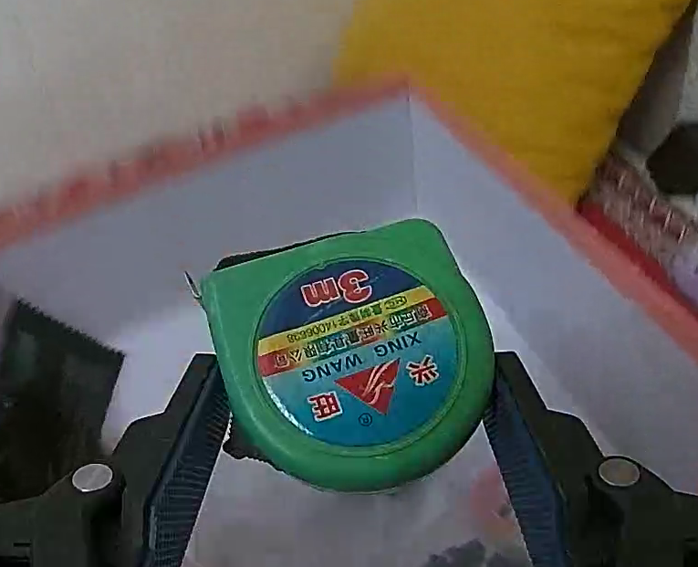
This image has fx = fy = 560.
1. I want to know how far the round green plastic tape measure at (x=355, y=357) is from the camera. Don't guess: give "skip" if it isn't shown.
10.3 cm.
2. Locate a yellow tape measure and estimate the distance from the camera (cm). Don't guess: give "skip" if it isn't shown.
skip
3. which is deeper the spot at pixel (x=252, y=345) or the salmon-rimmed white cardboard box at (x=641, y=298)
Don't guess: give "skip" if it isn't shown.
The salmon-rimmed white cardboard box at (x=641, y=298).
